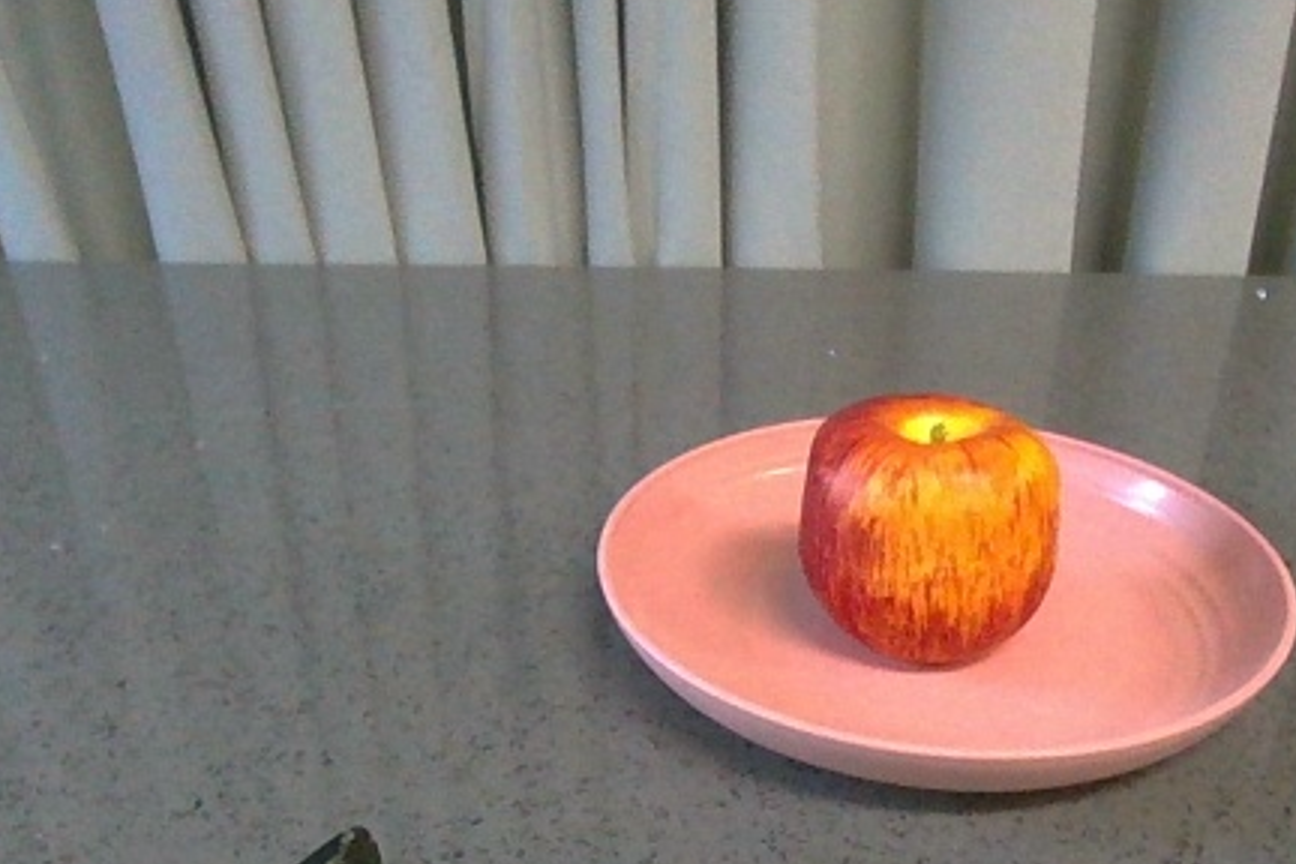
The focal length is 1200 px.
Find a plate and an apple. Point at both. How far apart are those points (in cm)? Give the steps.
Plate: at (1153, 676), depth ≈ 32.9 cm
Apple: at (934, 532), depth ≈ 29.6 cm
Difference across the image ≈ 7.5 cm
Depth difference = 32.9 − 29.6 = 3.3 cm
Straight-line distance = √(difference across the image² + depth difference²) = √(7.5² + 3.3²) = 8.2 cm
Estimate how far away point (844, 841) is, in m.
0.28
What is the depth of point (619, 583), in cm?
32.8
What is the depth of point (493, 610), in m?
0.37
